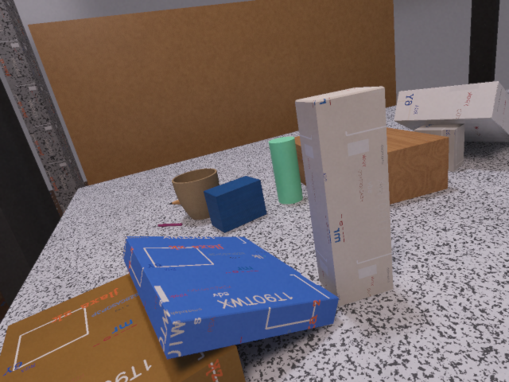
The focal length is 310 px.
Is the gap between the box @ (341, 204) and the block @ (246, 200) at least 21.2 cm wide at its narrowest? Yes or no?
no
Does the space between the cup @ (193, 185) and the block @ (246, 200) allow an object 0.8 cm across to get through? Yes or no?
yes
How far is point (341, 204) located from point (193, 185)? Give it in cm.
20.1
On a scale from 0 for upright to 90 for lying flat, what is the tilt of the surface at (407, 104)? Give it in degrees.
25
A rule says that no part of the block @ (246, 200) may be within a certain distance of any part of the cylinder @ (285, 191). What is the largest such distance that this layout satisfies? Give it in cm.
2.8
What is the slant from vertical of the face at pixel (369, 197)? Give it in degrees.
0
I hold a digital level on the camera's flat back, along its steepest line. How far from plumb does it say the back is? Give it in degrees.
19
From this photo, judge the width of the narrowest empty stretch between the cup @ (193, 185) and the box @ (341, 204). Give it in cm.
16.7
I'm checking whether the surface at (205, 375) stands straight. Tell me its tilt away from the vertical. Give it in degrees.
0
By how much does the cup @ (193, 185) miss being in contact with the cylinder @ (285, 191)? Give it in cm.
6.4
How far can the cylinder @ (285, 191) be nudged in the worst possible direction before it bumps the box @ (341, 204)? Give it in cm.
14.3
